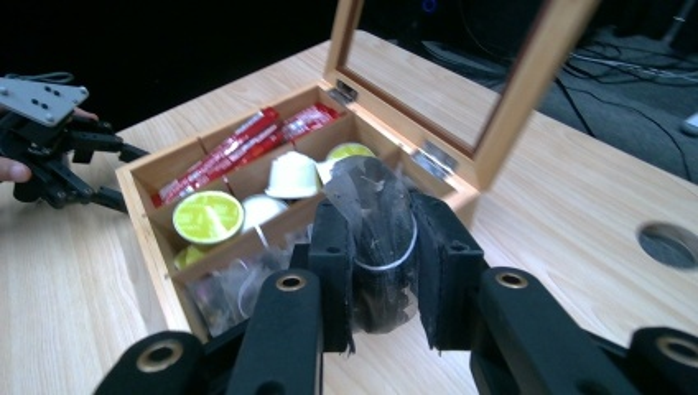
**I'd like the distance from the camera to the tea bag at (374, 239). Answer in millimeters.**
88 mm.

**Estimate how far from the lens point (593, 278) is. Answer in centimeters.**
29.0 cm.

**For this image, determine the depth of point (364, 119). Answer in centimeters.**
34.0 cm.

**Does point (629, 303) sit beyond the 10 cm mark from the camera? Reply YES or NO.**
YES.

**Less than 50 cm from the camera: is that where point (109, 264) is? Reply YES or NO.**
YES.

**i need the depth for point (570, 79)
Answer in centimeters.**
156.6 cm.

